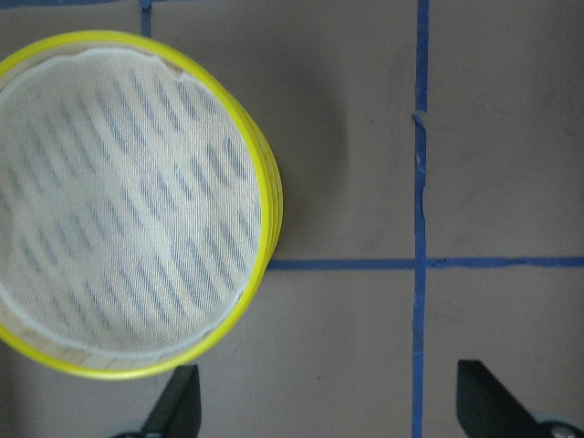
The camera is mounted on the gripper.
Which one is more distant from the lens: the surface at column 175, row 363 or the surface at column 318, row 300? the surface at column 318, row 300
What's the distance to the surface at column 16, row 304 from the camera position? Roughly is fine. approx. 29 cm
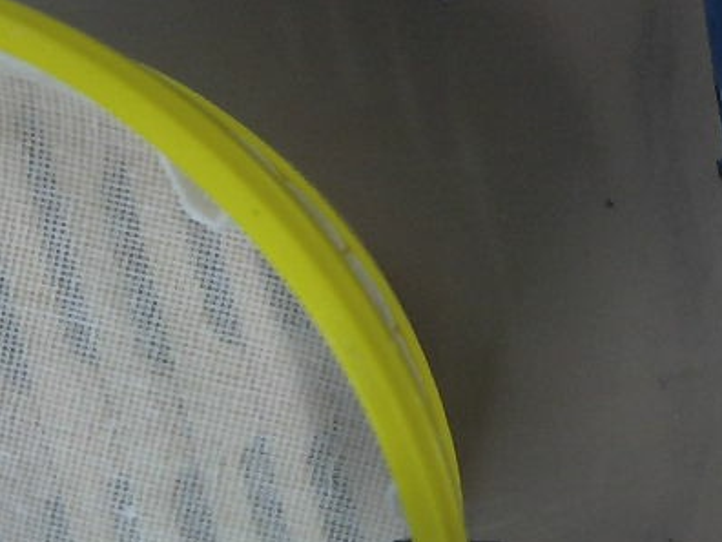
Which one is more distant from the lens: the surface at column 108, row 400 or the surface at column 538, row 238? the surface at column 538, row 238
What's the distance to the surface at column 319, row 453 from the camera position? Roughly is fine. approx. 21 cm
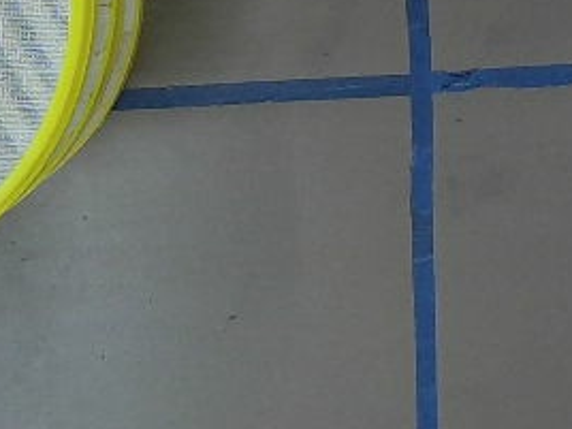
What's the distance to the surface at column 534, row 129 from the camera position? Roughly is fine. approx. 46 cm
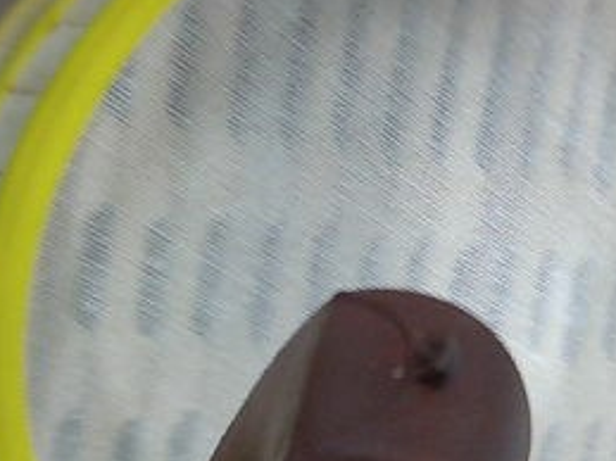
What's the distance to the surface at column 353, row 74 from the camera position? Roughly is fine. approx. 27 cm
